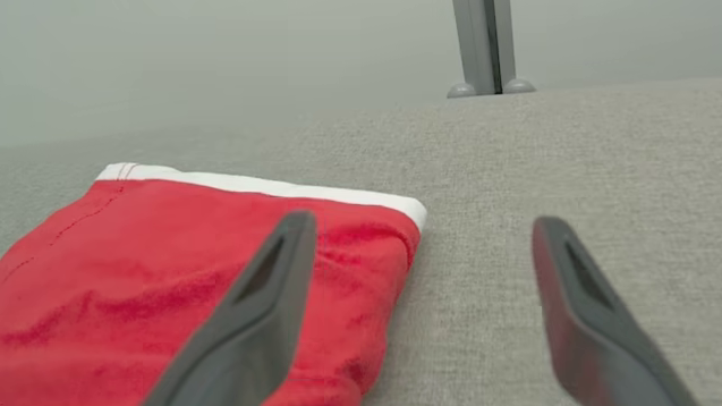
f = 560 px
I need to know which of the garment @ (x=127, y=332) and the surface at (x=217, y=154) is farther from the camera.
the surface at (x=217, y=154)
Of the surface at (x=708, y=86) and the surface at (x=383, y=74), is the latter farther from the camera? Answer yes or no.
yes
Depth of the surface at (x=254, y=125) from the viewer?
429 mm
